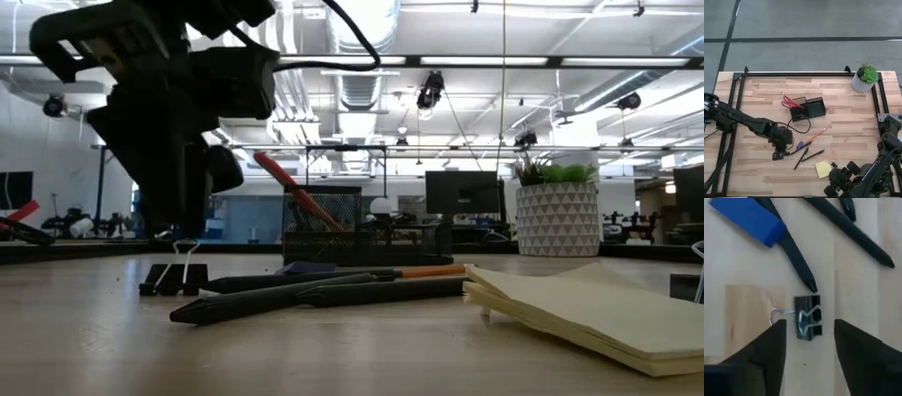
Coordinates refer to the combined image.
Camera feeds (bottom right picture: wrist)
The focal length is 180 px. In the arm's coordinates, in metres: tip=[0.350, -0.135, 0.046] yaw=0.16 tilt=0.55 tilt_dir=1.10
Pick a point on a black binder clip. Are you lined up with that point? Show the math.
Black binder clip: at (807, 317)
Going straight down, the gripper lands at: (790, 323)
Error right in the image ≈ 0.011 m
Error up in the image ≈ 0.005 m
Image right, in the arm's axes = (cos(yaw), sin(yaw)) = (cos(0.16), sin(0.16)) = (0.987, 0.159)
Image up, in the arm's axes = (-sin(yaw), cos(yaw)) = (-0.159, 0.987)
Move = error right · image right + error up · image up = 0.011 · (0.987, 0.159) + 0.005 · (-0.159, 0.987) = (0.010, 0.007) m
New position = tip + move = (0.350, -0.135) + (0.010, 0.007) = (0.360, -0.128) m
Distance to move = √(0.010² + 0.007²) = 0.012 m
Lined up (within 0.02 m)? 0.012 < 0.02, so yes
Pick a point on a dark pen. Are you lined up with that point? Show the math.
Dark pen: at (787, 246)
Going straight down, the gripper lands at: (790, 323)
Error right in the image ≈ -0.004 m
Error up in the image ≈ 0.060 m
Image right, in the arm's axes = (cos(yaw), sin(yaw)) = (cos(0.16), sin(0.16)) = (0.987, 0.159)
Image up, in the arm's axes = (-sin(yaw), cos(yaw)) = (-0.159, 0.987)
Move = error right · image right + error up · image up = -0.004 · (0.987, 0.159) + 0.060 · (-0.159, 0.987) = (-0.013, 0.059) m
New position = tip + move = (0.350, -0.135) + (-0.013, 0.059) = (0.337, -0.076) m
Distance to move = √((-0.013)² + 0.059²) = 0.060 m
Lined up (within 0.02 m)? 0.060 ≥ 0.02, so no
